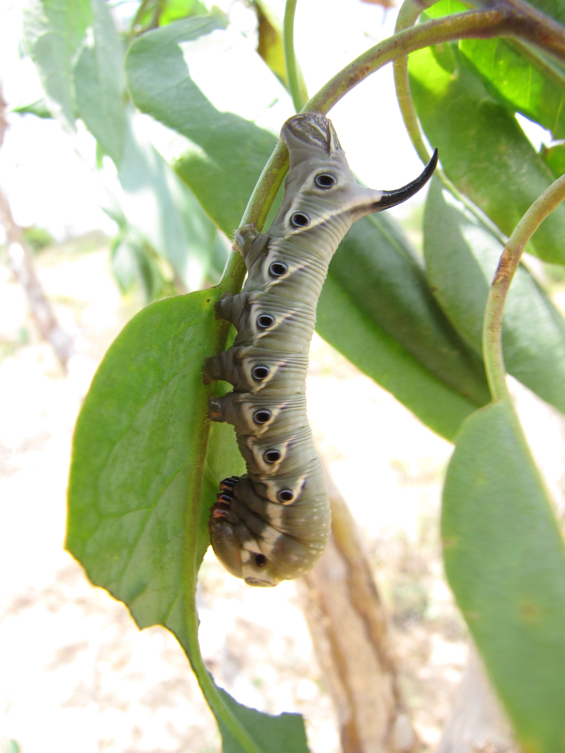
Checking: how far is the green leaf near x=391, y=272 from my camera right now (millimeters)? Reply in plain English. The green leaf near x=391, y=272 is at a depth of 140 mm.
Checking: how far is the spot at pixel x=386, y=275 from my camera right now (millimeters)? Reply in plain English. The spot at pixel x=386, y=275 is at a depth of 139 mm.
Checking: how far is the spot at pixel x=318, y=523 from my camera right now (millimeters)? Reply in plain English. The spot at pixel x=318, y=523 is at a depth of 144 mm.
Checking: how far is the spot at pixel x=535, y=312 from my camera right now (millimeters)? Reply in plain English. The spot at pixel x=535, y=312 is at a depth of 141 mm.
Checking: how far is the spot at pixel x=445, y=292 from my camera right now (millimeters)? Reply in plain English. The spot at pixel x=445, y=292 is at a depth of 135 mm.
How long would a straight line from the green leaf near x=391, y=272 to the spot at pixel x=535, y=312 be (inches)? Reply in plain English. The vector from the green leaf near x=391, y=272 to the spot at pixel x=535, y=312 has a length of 1.0 in.
